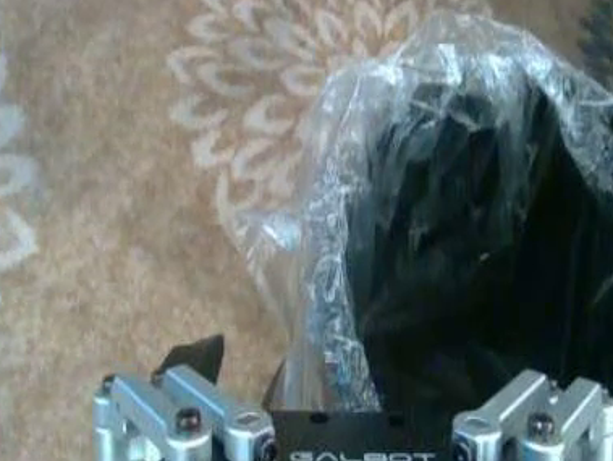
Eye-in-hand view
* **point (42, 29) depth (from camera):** 53 cm
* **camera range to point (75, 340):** 42 cm
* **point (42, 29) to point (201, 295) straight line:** 27 cm
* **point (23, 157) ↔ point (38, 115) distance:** 4 cm
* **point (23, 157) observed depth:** 47 cm
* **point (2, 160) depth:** 47 cm
